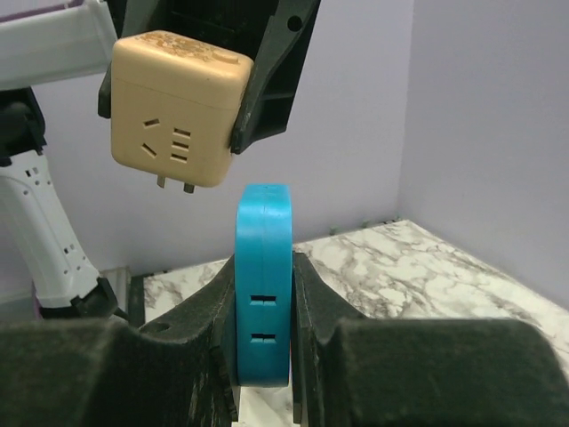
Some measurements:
**Question:** The narrow blue slotted block — how wide is it in reality? Roughly is fine.
**Answer:** About 16 millimeters

**Question:** Along the viewing direction, how far away is the narrow blue slotted block? Roughly is fine.
**Answer:** About 96 millimeters

**Question:** How long is the narrow blue slotted block, measured along its longest visible side? Roughly is fine.
**Answer:** About 65 millimeters

